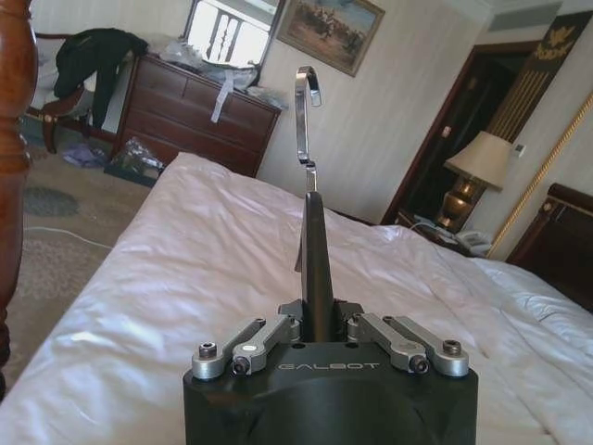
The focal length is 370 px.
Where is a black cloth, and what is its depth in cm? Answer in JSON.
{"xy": [95, 50], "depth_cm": 237.7}
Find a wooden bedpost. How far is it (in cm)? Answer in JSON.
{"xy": [17, 42], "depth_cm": 46.4}
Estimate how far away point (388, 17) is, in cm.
332.7
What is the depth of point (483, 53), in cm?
335.1
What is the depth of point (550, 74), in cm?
255.8
